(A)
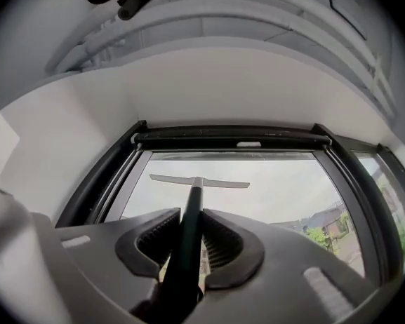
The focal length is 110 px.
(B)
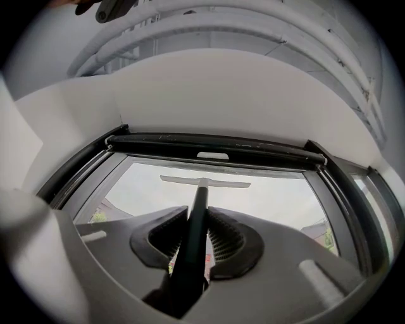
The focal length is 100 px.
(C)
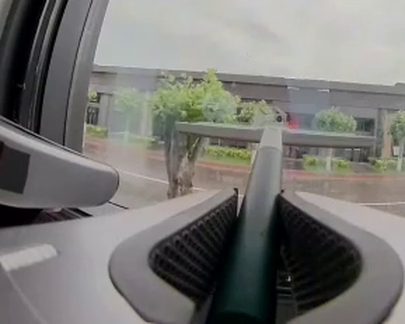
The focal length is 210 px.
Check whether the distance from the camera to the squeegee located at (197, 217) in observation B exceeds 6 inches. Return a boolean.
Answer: False
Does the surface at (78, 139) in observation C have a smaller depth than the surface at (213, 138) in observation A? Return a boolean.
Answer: False
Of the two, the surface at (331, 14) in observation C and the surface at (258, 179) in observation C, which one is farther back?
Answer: surface at (331, 14) in observation C
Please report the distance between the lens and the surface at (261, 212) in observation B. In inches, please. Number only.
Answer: 8.6
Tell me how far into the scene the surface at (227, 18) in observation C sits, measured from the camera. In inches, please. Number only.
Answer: 11.3
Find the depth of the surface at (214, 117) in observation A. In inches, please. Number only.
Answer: 16.3
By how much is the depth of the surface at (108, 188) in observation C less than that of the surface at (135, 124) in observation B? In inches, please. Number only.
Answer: 9.5
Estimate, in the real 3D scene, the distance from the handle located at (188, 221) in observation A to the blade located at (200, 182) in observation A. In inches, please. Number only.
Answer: 2.8
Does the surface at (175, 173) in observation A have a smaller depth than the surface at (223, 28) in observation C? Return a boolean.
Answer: False
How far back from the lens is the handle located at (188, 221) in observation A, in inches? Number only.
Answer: 3.8
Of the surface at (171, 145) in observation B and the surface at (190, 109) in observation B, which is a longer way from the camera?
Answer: surface at (190, 109) in observation B
